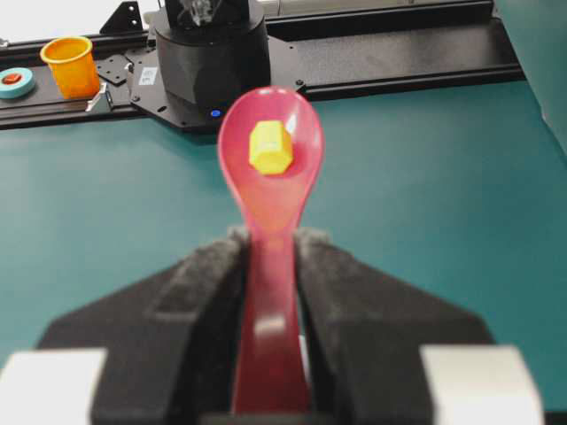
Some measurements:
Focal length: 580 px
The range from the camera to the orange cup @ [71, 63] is 63 centimeters.
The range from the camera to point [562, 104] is 55 centimeters.
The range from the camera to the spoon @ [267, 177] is 17 centimeters.
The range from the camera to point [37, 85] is 68 centimeters.
